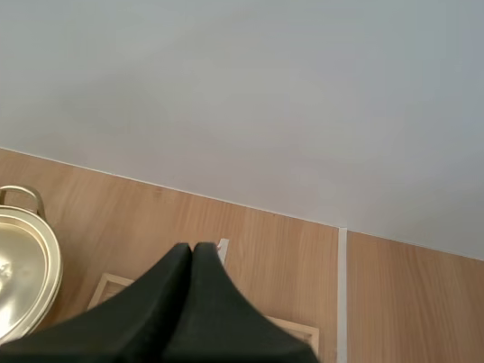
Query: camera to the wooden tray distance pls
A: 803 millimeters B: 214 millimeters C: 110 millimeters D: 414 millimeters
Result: D
